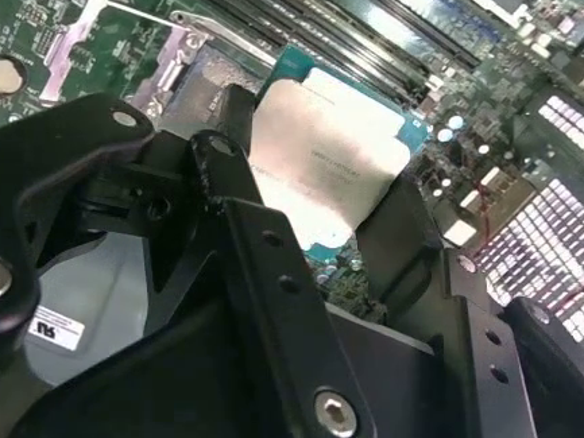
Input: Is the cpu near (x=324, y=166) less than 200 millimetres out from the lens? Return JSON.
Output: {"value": true}
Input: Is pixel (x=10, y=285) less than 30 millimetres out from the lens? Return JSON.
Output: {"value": false}
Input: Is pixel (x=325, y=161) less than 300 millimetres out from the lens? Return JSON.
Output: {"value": true}
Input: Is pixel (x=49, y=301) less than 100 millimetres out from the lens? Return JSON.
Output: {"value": false}
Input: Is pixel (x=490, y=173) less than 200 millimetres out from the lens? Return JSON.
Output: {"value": false}
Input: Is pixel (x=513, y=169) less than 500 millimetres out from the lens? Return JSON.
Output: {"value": true}
